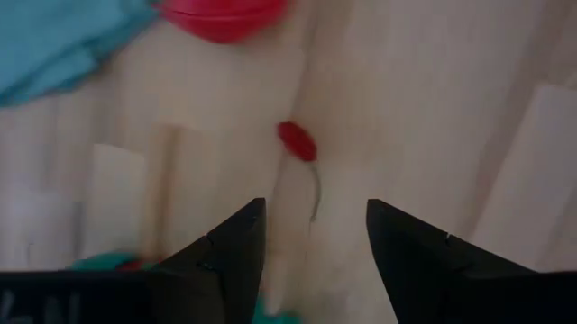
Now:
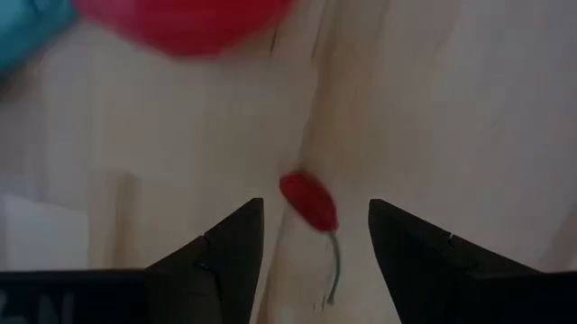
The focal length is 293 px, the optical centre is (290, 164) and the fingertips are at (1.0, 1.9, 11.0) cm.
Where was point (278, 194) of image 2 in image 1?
[277, 140]
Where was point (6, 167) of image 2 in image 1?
[97, 121]
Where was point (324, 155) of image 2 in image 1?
[308, 111]
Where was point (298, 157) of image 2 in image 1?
[290, 111]
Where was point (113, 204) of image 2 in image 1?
[164, 149]
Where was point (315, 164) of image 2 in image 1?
[302, 116]
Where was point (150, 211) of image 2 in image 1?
[189, 154]
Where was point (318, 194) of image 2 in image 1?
[303, 135]
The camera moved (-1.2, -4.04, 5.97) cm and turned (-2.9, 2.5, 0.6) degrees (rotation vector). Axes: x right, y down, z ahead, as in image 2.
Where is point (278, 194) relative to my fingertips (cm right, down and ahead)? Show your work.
Match in image 1: (277, 140)
Lens distortion: small
Corrected for the turn = (277, 140) rotated by (2.9, -2.5, -0.6) degrees = (264, 125)
Shift in y = 125 - 194 = -69 px
Pixels from centre = 125 - 164 = -39 px
Depth = (focal length * move down - pixels from centre * move ahead) / shift = (293 * (-4.04) - (-39) * 5.97) / (-69) = (-1183.72 - (-232.83)) / (-69) = -950.89 / (-69) = 13.8 cm
Right of the camera = (x - centre x) * depth / focal length = (278 - 290) * 13.8 / 293 = -0.6 cm
Down from the camera = (y - centre y) * depth / focal length = (194 - 164) * 13.8 / 293 = 1.4 cm
From the fingertips = (right, down, depth) - fingertips = (-0.6, 1.4, 13.8) - (1.0, 1.9, 11.0) = (-1.6, -0.5, 2.8) cm
Between the fingers? no
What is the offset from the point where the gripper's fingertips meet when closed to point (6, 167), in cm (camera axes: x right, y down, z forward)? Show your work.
Match in image 1: (97, 121)
Lens distortion: small
Corrected for the turn = (97, 121) rotated by (2.9, -2.5, -0.6) degrees = (76, 106)
Shift in x = 76 - 6 = 70 px
Pixels from centre = 76 - 290 = -214 px
Depth = (focal length * move right - pixels from centre * move ahead) / shift = (293 * (-1.2) - (-214) * 5.97) / 70 = (-351.6 - (-1277.58)) / 70 = 925.98 / 70 = 13.2 cm
Right of the camera ≈ -13.0 cm
Down from the camera ≈ 0.1 cm
From the fingertips = (right, down, depth) - fingertips = (-13.0, 0.1, 13.2) - (1.0, 1.9, 11.0) = (-14.0, -1.8, 2.2) cm
Between the fingers? no
